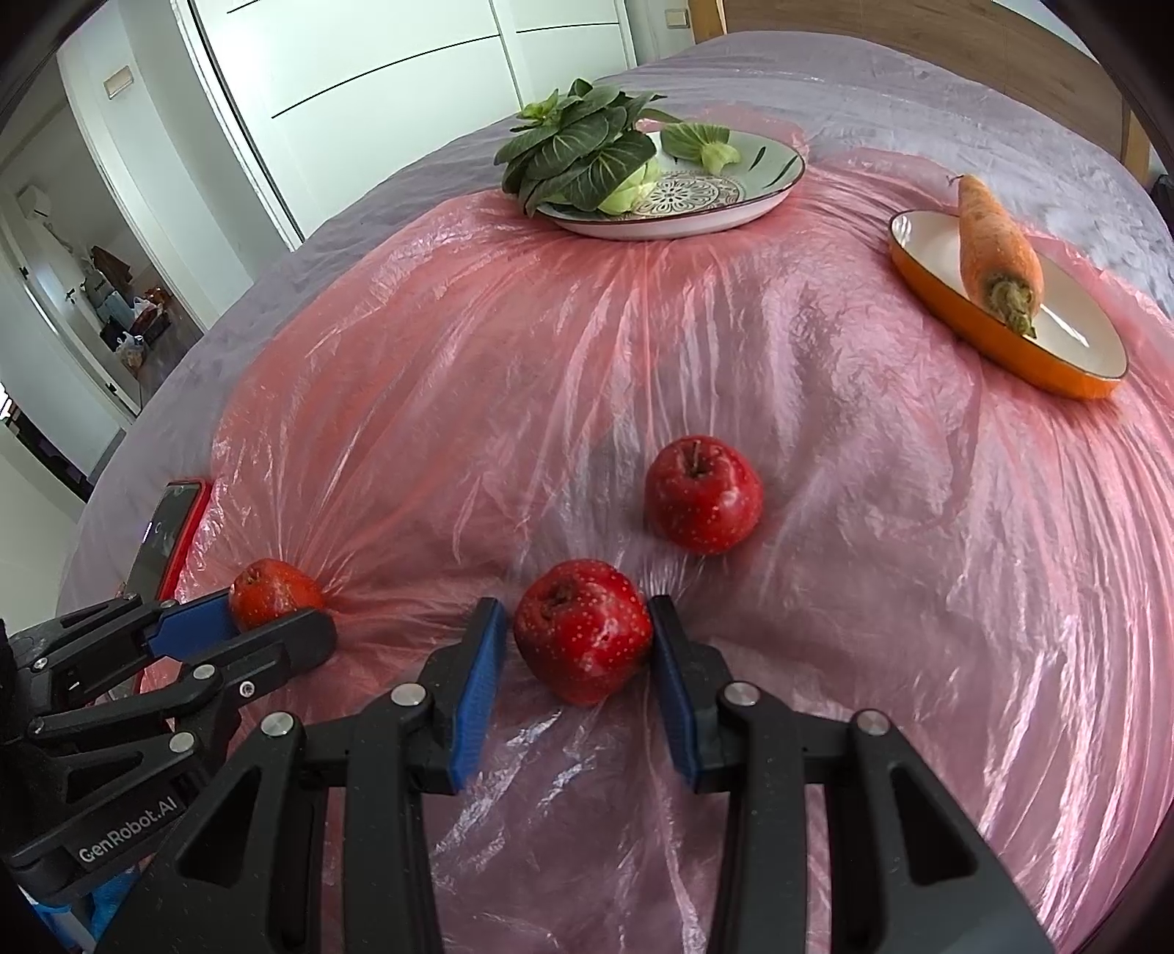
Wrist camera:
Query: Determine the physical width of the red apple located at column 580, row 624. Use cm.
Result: 3.2 centimetres
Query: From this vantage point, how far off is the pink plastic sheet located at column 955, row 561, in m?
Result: 0.090 metres
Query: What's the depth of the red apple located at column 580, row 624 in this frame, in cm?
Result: 9.6 centimetres
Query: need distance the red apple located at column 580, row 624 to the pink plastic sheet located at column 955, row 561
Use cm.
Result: 10.4 centimetres
